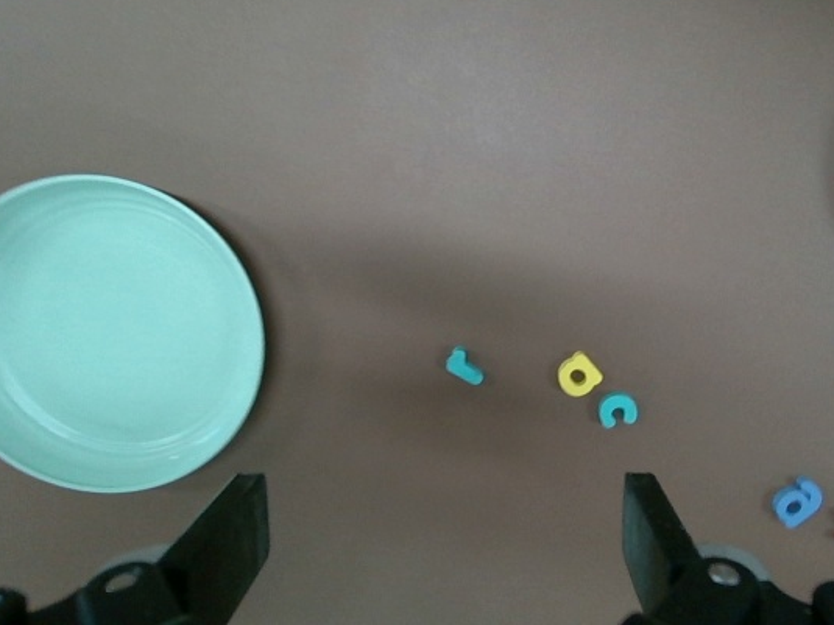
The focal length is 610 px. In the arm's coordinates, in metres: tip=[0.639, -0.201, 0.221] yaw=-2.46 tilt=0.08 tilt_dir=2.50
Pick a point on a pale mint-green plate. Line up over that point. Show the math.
Pale mint-green plate: at (125, 343)
Spot straight below the gripper: (461, 295)
Error right in the image ≈ -0.216 m
Error up in the image ≈ -0.025 m
Image right, in the arm's axes = (cos(yaw), sin(yaw)) = (cos(-2.46), sin(-2.46)) = (-0.777, -0.630)
Image up, in the arm's axes = (-sin(yaw), cos(yaw)) = (0.630, -0.777)
Move = error right × image right + error up × image up = -0.216 × (-0.777, -0.630) + (-0.025) × (0.630, -0.777) = (0.152, 0.156) m
New position = tip + move = (0.639, -0.201) + (0.152, 0.156) = (0.791, -0.045) m
Length of the move = √(0.152² + 0.156²) = 0.218 m
Lined up before moving (within 0.02 m)? 0.218 ≥ 0.02, so no
